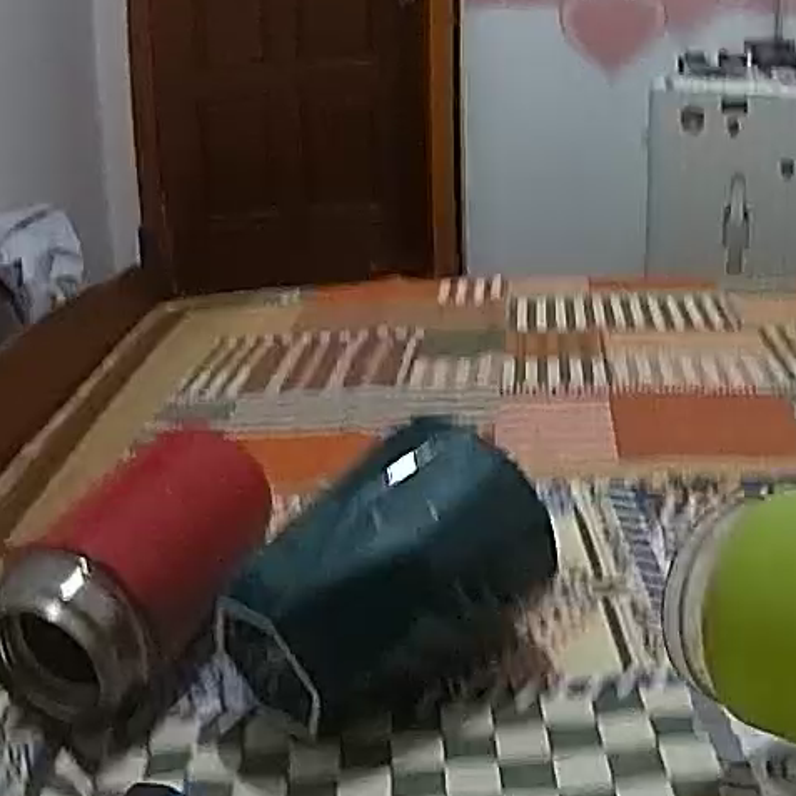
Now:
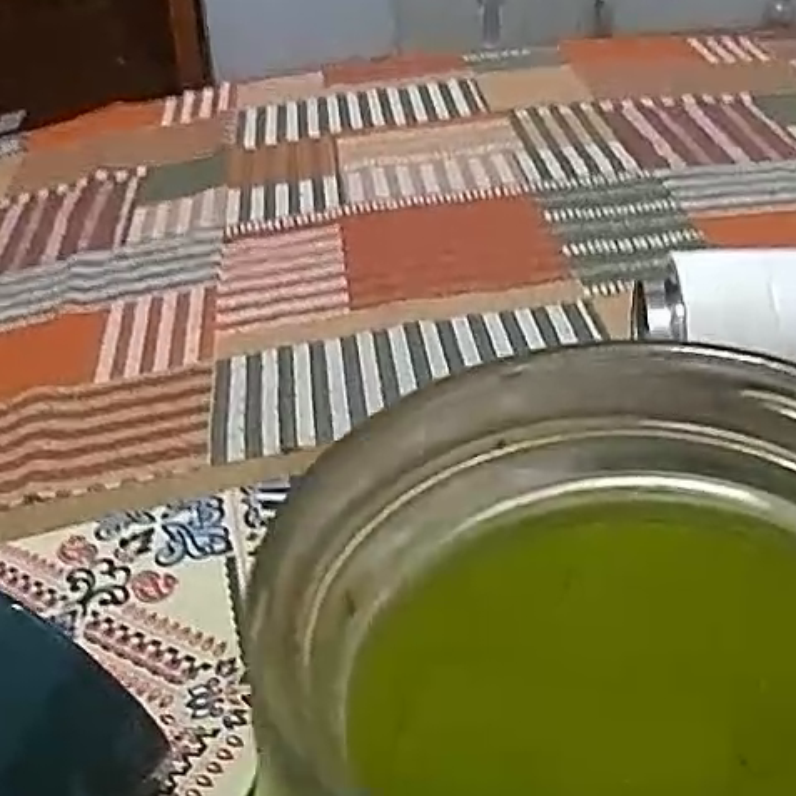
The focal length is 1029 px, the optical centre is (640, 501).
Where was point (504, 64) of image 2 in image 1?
[752, 290]
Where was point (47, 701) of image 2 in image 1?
[487, 490]
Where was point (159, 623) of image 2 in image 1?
hidden
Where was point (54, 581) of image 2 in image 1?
hidden
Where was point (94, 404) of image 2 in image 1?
hidden
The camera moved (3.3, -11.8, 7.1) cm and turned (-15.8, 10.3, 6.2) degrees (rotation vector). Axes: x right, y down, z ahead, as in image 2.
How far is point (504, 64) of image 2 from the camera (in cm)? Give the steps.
Same point in image 1: (752, 290)
Lens distortion: too large to triangulate
Estimated depth ≈ 122.0 cm
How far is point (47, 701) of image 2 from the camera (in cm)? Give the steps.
Same point in image 1: (487, 490)
Lens distortion: too large to triangulate
Estimated depth ≈ 19.8 cm
